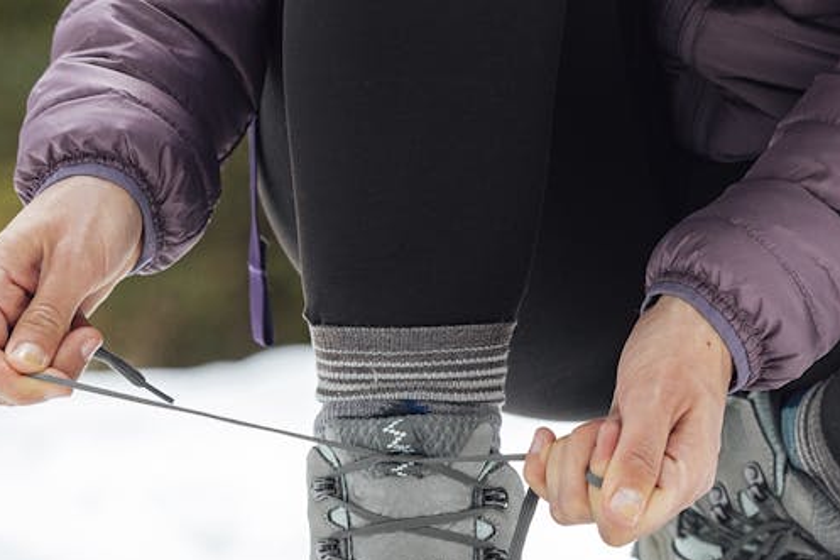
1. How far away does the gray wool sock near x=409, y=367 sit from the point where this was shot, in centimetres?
116.6
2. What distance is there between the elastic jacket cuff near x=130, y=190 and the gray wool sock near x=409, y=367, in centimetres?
15.4
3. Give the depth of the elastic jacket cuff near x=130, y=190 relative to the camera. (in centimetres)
117.6
